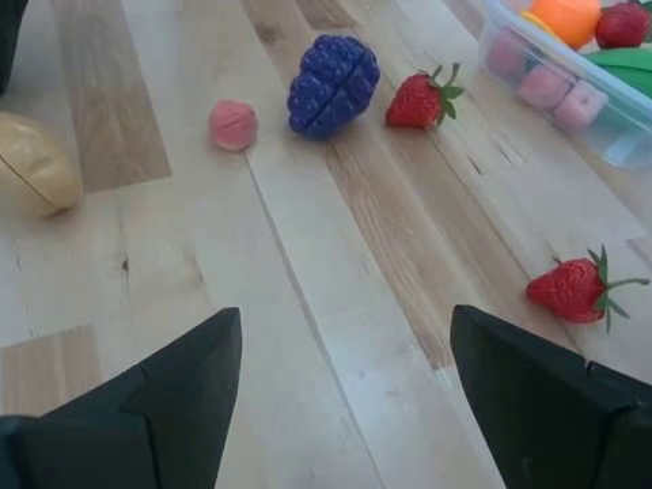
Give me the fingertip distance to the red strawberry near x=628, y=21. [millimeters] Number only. 326
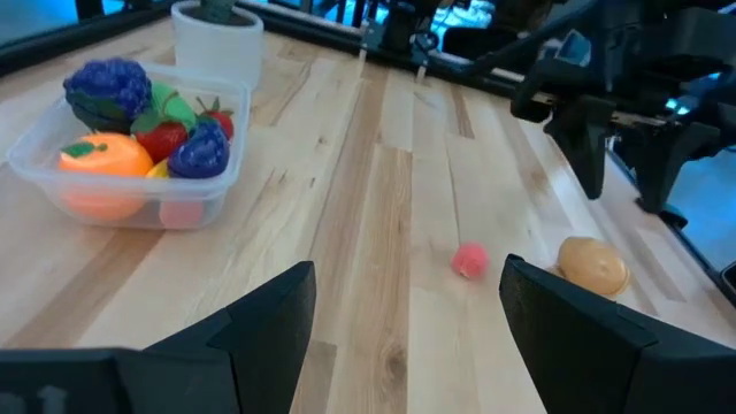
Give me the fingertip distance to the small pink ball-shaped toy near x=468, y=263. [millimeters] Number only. 194
